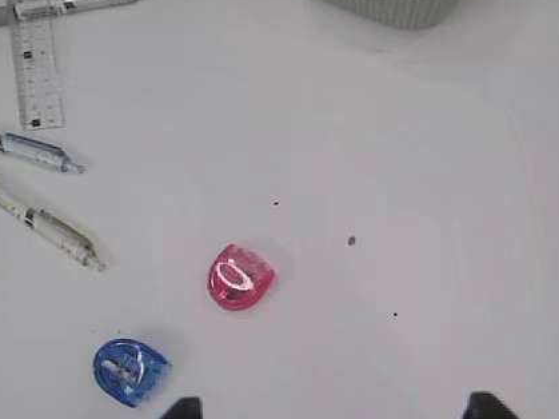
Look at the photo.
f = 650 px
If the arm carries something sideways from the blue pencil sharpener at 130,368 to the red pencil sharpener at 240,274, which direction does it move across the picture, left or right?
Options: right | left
right
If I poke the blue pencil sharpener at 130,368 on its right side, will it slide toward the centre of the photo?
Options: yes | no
no
